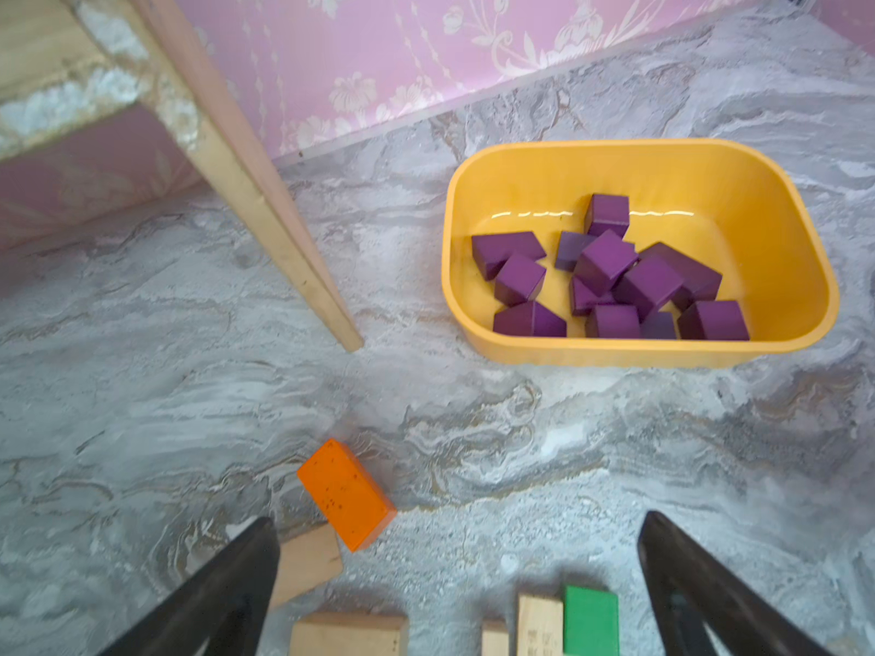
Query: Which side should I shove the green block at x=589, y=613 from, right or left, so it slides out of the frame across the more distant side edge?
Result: Right.
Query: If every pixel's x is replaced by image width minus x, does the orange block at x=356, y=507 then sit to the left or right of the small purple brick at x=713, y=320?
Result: Right.
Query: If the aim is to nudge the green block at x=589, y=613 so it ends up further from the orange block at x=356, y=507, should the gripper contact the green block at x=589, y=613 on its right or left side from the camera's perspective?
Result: Left.
